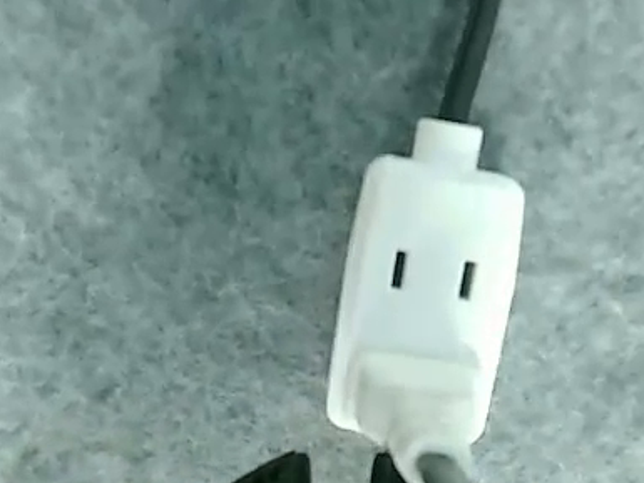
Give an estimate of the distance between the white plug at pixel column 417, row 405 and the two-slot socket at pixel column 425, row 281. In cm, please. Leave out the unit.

2.4

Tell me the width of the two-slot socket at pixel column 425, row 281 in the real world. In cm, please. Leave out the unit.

2.9

